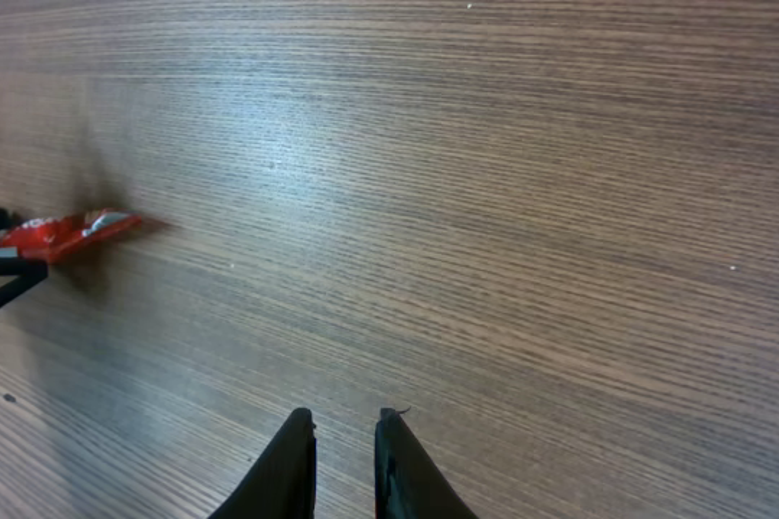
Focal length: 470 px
> Should the hand be moved left or right to match up with the sachet?
Left.
> How far does the hand need to go straight ahead to be even with the sachet?
19.6 centimetres.
